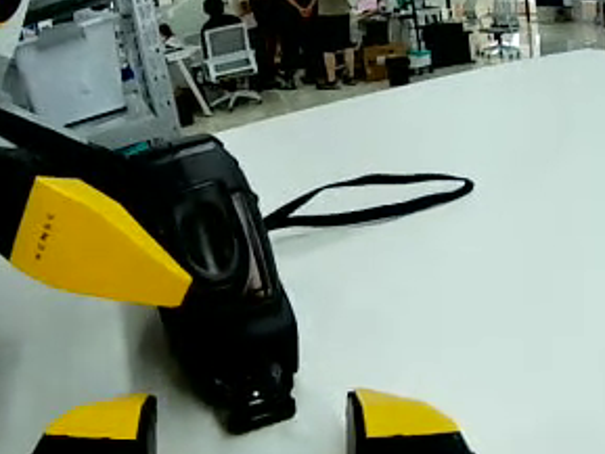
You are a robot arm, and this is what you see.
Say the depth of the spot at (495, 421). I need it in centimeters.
12.6
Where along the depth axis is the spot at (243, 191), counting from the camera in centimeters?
14.8
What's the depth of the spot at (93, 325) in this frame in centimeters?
20.5
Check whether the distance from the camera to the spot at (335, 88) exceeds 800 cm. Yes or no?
no
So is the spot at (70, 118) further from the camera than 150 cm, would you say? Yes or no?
no
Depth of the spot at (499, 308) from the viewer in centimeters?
17.5
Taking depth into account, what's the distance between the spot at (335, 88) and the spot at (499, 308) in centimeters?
416.8
